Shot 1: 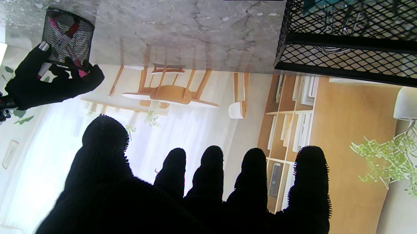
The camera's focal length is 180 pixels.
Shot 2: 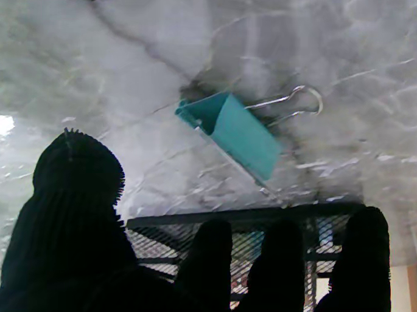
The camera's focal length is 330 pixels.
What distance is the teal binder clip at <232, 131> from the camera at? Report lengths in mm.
around 142 mm
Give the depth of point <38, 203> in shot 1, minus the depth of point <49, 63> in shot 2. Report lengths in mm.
565 mm
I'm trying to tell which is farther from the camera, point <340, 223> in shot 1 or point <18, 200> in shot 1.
point <18, 200> in shot 1
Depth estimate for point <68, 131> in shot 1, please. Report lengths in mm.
around 765 mm
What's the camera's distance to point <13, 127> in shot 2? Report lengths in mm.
around 190 mm
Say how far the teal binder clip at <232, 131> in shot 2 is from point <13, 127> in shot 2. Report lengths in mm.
around 117 mm
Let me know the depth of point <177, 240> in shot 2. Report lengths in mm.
around 322 mm
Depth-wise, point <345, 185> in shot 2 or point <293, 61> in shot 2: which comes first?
point <293, 61> in shot 2
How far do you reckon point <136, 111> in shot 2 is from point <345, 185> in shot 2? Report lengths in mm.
around 140 mm
